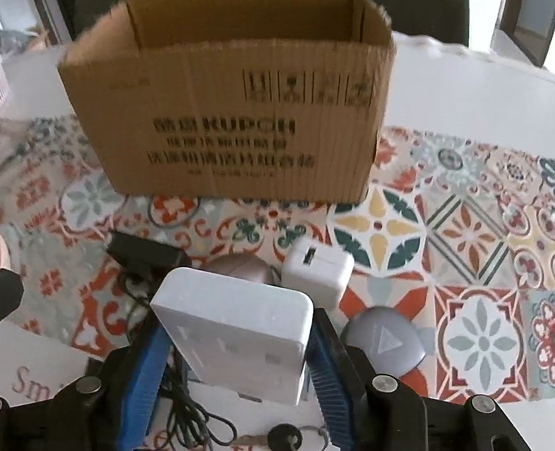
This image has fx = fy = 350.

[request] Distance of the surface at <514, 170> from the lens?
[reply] ~335 millimetres
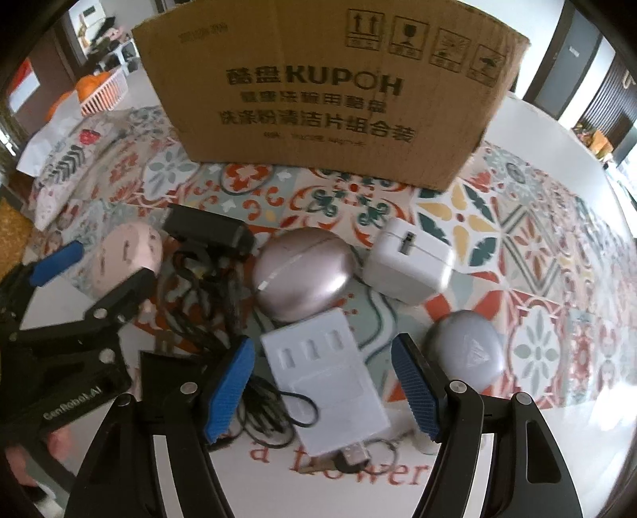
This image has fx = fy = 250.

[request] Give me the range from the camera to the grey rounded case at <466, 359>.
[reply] ~113 millimetres
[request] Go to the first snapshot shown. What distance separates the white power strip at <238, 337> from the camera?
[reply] ~99 millimetres
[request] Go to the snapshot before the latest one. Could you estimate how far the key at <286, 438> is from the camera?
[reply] ~190 millimetres
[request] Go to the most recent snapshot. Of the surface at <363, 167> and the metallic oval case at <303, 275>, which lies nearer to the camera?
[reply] the metallic oval case at <303, 275>
